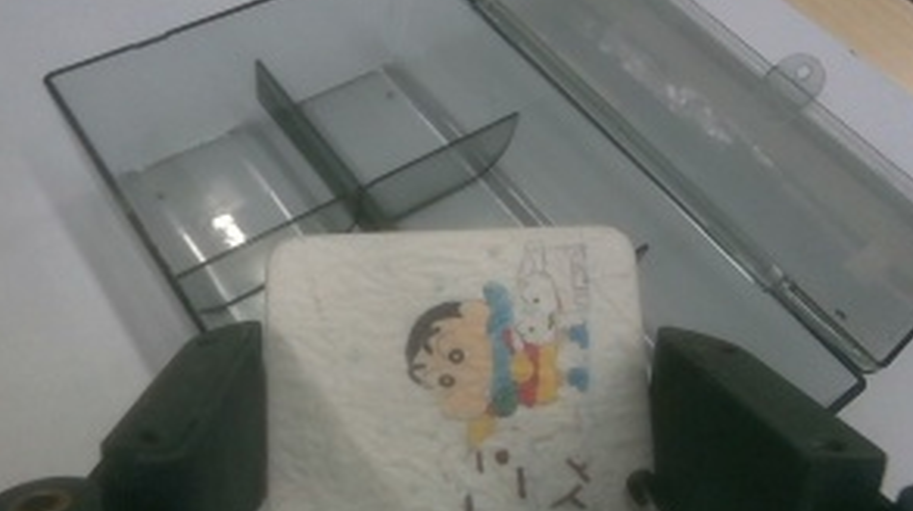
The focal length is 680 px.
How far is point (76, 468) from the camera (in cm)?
17.5
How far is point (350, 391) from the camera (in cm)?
8.6
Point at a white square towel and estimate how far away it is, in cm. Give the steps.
Position in the image: (462, 440)
Edge pixels: (270, 430), (646, 416)
Size in pixels = √((646 − 270)² + (430 − 416)²) = 376 px
Actual size ≈ 4.8 cm
Depth = focal length × actual size / size in pixels = 680 × 4.8 / 376 = 8.7 cm
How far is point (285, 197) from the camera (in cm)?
22.0
